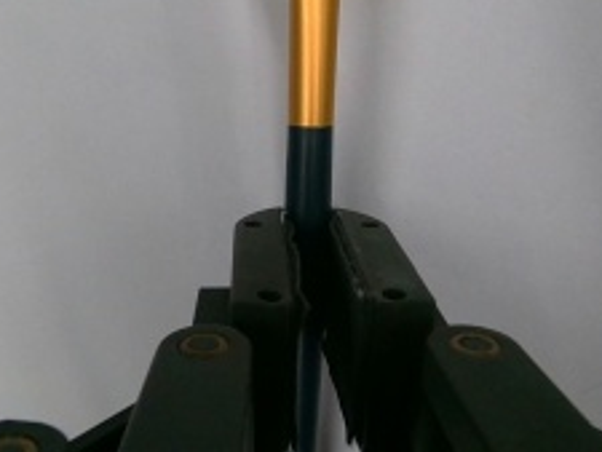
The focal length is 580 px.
Question: How far do you reckon the point at pixel (317, 33) is from the surface at (145, 247)? Use millimeters. Leave out the unit.
Answer: 63

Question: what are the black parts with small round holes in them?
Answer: the gripper's jaws

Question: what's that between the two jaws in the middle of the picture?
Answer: it's a slim rod or handle with a dark lower part and a gold upper part.

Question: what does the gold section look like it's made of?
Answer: it looks like metal, or something with a shiny metallic finish.

Question: Say the depth of the point at pixel (317, 33). Use millimeters. Leave out the unit.
Answer: 83

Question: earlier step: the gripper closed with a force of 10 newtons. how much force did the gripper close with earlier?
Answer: 10 newtons

